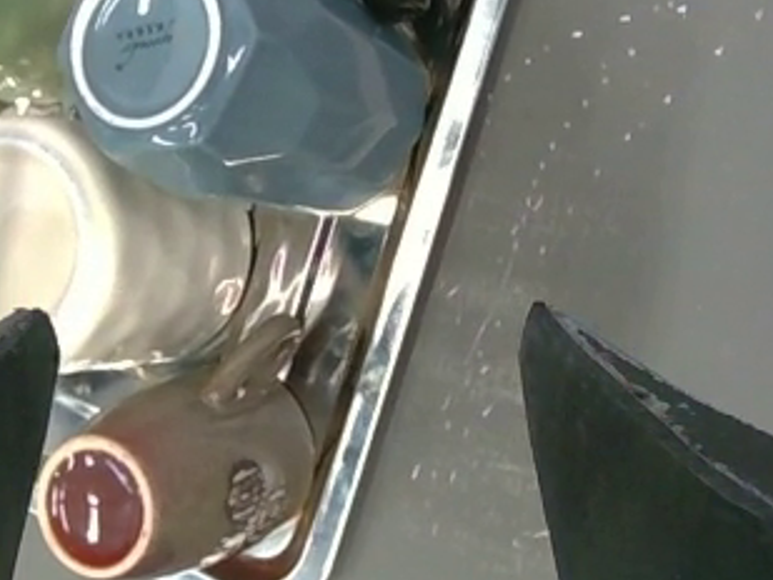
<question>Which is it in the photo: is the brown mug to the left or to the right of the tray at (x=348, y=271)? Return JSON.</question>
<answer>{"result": "left"}</answer>
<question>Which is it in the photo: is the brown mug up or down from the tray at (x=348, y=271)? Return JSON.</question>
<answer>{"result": "down"}</answer>
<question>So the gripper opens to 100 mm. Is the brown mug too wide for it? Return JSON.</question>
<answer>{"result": false}</answer>
